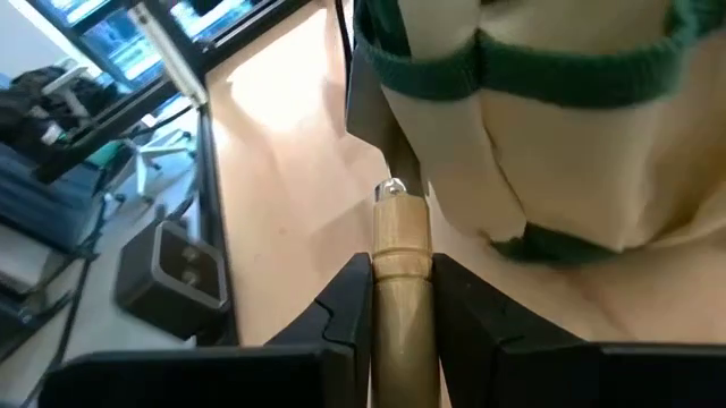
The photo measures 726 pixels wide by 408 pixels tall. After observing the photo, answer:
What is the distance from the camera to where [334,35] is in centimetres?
40.3

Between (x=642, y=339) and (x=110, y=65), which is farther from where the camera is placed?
(x=110, y=65)

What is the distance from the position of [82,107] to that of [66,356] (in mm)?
1238

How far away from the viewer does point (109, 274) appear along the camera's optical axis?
194.9 centimetres

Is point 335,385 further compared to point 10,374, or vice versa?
point 10,374

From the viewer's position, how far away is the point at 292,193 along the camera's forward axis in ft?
0.834

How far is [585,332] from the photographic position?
0.126m

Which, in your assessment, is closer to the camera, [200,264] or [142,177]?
[200,264]

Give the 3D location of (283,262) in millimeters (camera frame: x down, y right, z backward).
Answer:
(34, -51, -214)

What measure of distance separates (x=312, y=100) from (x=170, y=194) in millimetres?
2223

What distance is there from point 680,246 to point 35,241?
302.6 cm

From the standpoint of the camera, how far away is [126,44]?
9.585 feet

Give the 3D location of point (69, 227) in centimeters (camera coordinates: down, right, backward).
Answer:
(14.5, -185.7, -225.1)

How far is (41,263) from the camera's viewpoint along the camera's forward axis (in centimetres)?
224.7

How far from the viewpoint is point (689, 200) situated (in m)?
0.108

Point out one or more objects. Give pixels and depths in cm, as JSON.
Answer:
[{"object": "trowel", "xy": [397, 245], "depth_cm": 9.4}]

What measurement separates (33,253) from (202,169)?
2.707 m

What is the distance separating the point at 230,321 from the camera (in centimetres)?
19.9
